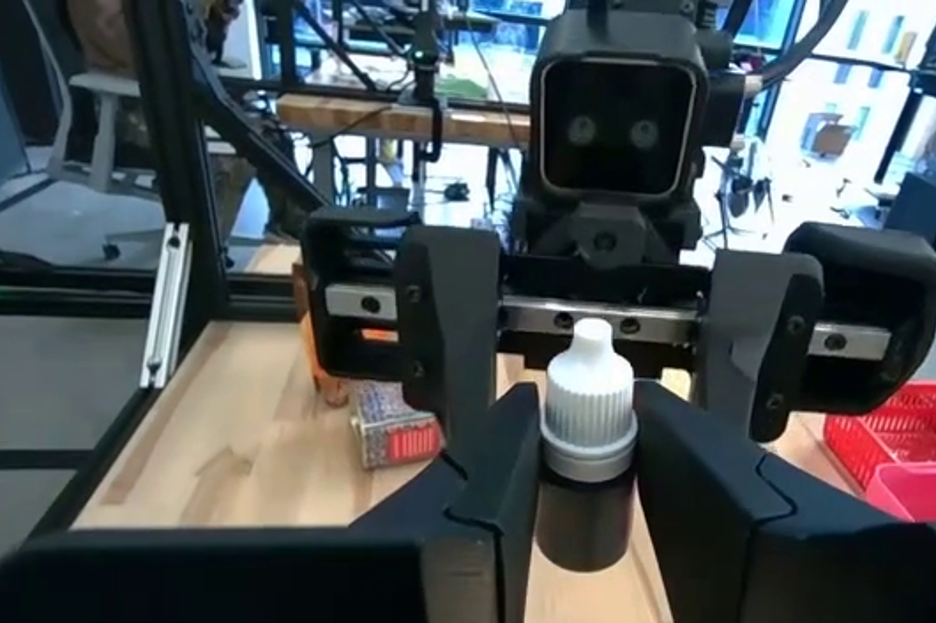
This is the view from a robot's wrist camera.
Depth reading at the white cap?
9.3 cm
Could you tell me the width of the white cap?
1.4 cm
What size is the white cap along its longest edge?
2.8 cm
